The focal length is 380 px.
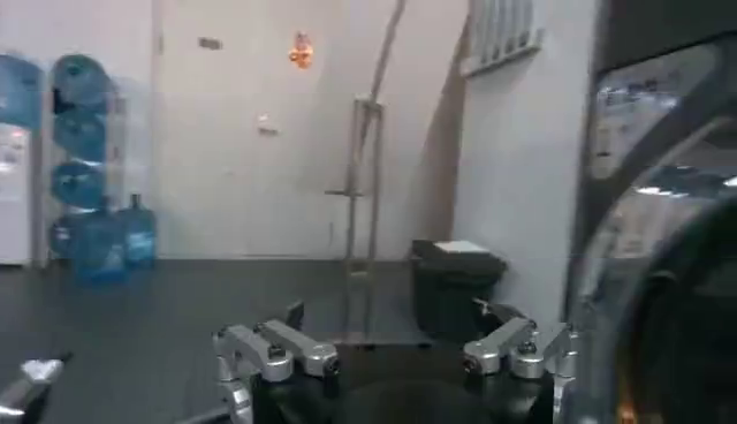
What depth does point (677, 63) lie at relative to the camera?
351 mm

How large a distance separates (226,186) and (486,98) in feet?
7.27

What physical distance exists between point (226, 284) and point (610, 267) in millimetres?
2435

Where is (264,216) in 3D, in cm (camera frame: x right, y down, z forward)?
(-94.2, -3.0, 330.1)

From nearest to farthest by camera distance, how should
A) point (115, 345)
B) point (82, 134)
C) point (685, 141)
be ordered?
point (685, 141) → point (115, 345) → point (82, 134)

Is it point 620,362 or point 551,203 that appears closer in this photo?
point 620,362

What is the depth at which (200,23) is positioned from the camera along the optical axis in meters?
2.99

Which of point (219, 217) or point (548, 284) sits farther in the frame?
point (219, 217)

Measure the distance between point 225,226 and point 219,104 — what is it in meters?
1.00

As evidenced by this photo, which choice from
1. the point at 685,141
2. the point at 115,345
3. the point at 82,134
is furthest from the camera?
the point at 82,134

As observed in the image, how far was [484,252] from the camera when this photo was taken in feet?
6.01

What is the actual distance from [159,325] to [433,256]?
129.5 cm

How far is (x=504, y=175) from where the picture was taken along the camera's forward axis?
1.82m

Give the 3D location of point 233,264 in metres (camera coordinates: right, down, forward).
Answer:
(-1.118, 0.358, 3.043)

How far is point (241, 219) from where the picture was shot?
3248mm

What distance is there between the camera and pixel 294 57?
126.97 inches

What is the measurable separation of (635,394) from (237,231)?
3.21 m

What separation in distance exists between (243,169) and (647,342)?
3.20m

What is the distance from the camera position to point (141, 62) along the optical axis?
291.9 centimetres

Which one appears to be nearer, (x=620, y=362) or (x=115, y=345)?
(x=620, y=362)

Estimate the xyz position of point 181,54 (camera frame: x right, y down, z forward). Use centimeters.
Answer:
(-151.3, -129.8, 298.3)

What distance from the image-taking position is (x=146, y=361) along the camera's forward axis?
1393 millimetres

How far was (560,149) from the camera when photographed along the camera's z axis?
60.27 inches
